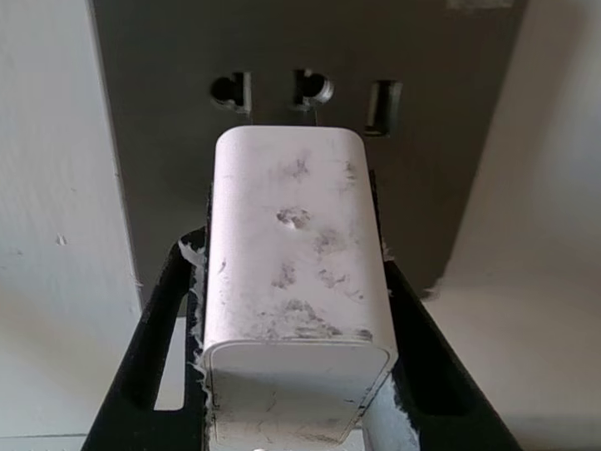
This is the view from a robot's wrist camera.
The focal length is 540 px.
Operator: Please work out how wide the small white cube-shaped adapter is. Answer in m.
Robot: 0.029 metres
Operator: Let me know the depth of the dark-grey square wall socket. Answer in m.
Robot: 0.110 metres
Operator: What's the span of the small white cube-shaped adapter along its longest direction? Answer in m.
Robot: 0.063 metres
